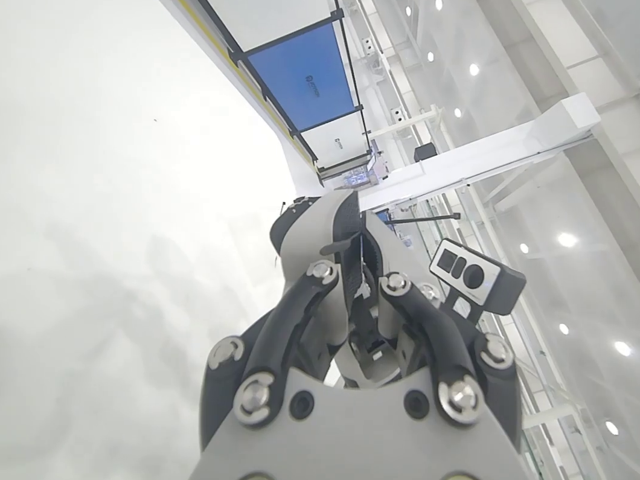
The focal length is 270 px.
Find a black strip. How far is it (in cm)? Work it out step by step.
Position in the image: (336, 14)
Edge pixels: (250, 55), (343, 12)
Size in the image = sqrt((343 - 250)^2 + (55 - 12)^2) = 102 px
True size ≈ 69.5 cm
Distance = focal length * true size / size in the image = 270 * 69.5 / 102 = 184.0 cm
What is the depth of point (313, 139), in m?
2.853
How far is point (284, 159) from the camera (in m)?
0.638
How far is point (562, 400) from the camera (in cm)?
401.2
